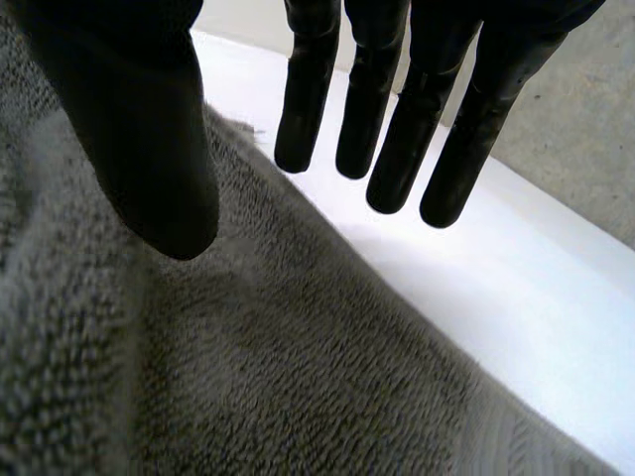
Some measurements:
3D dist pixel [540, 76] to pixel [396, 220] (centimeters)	41.0
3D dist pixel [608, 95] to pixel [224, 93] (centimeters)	45.3
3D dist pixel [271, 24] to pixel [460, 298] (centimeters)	61.0
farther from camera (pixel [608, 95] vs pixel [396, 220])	pixel [608, 95]
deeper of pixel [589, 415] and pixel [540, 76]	pixel [540, 76]
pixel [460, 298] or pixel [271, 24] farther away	pixel [271, 24]
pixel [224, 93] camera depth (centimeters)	41.0
